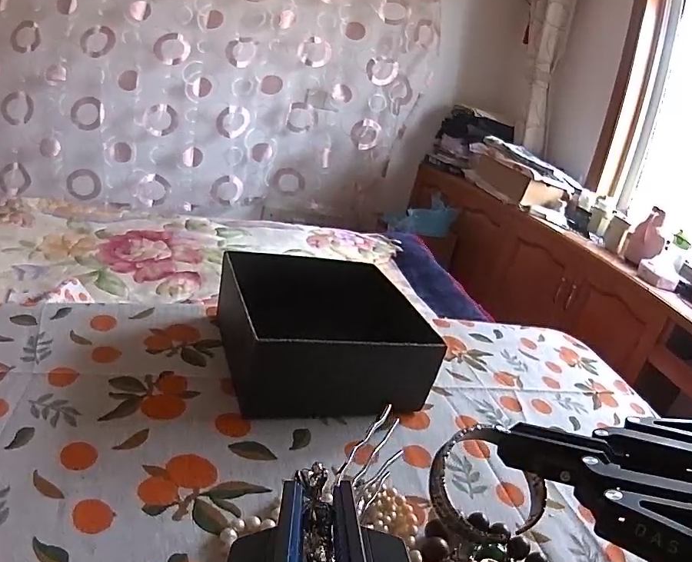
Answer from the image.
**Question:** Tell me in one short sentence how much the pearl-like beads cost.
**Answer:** I can't tell the price of the beads from the photo.

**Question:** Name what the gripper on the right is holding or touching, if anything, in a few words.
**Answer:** a round bangle

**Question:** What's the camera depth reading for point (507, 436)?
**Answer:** 0.21 m

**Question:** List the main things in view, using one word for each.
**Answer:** box, bangle, beads, gripper, tablecloth, curtain, cabinet, bottles, window

